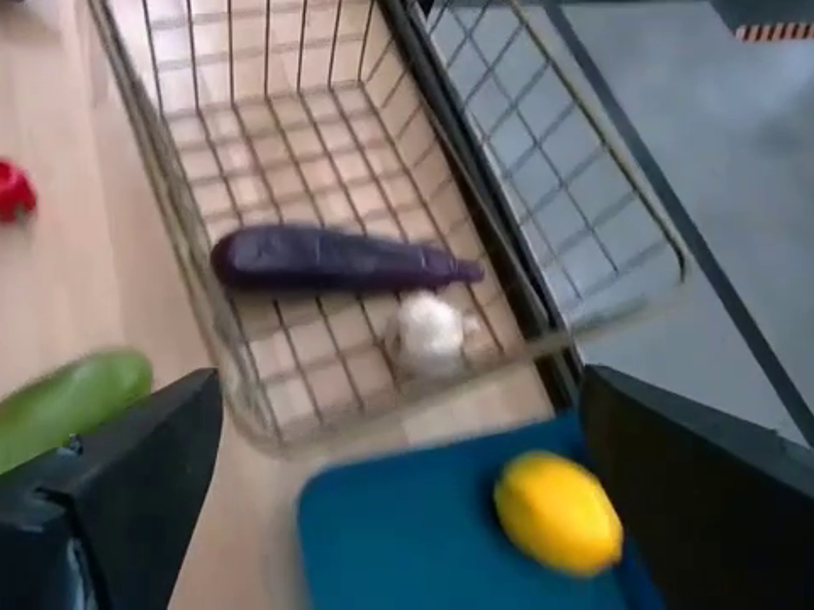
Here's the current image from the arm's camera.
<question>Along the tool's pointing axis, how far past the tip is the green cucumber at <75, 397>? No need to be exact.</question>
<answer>Still 13 cm.</answer>
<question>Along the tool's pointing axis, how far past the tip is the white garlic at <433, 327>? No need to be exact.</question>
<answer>Still 19 cm.</answer>
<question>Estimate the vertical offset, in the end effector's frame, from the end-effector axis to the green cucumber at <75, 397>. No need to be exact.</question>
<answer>Move the gripper 8 cm down.</answer>
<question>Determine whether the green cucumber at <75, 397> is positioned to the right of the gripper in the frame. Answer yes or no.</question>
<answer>No</answer>
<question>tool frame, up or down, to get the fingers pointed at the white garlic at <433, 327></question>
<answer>You'd move down.</answer>
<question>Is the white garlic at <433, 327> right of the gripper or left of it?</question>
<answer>My answer: right.</answer>
